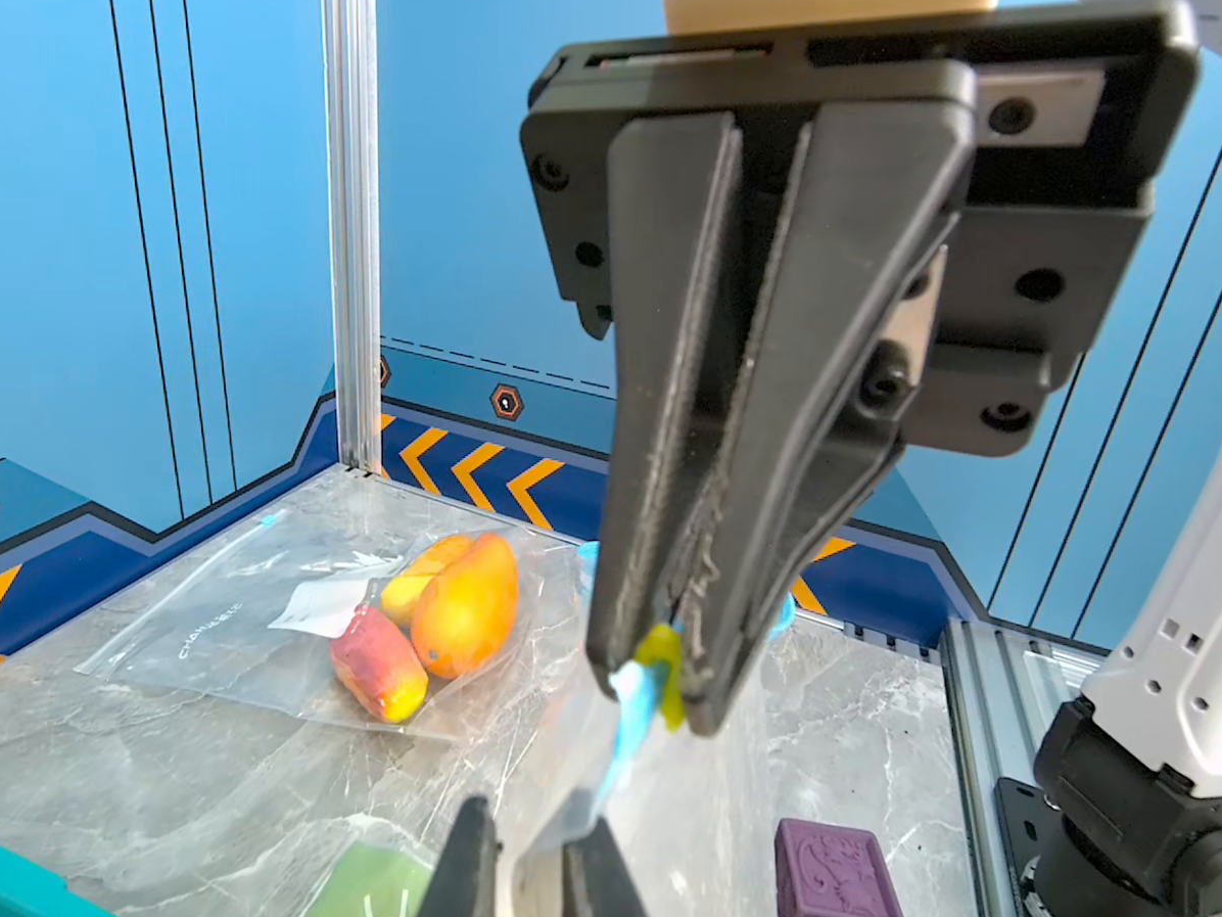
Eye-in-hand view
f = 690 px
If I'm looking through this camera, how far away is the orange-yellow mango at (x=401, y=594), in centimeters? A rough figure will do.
60

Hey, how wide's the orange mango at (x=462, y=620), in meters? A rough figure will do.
0.08

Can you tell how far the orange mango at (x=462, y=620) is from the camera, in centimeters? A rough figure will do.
54

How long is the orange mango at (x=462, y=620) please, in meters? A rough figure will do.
0.11

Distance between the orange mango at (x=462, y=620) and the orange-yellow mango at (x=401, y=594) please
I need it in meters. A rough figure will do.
0.08

